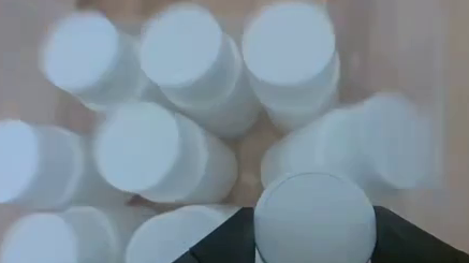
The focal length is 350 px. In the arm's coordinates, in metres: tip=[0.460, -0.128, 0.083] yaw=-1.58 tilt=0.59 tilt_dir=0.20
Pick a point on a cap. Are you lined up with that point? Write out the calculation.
Cap: pixel (263, 247)
Going straight down, the gripper lands at: (312, 220)
Offset right in the picture ≈ -0.012 m
Offset up in the picture ≈ -0.007 m
Picture right, in the arm's axes = (cos(yaw), sin(yaw)) = (cos(-1.58), sin(-1.58)) = (-0.009, -1.000)
Picture up, in the arm's axes = (-sin(yaw), cos(yaw)) = (1.000, -0.009)
Move = offset right × picture right + offset up × picture up = -0.012 × (-0.009, -1.000) + (-0.007) × (1.000, -0.009) = (-0.007, 0.012) m
Target = tip + move = (0.460, -0.128) + (-0.007, 0.012) = (0.453, -0.116) m
Length of the move = √((-0.007)² + 0.012²) = 0.014 m
Lined up (within 0.02 m)? 0.014 < 0.02, so yes
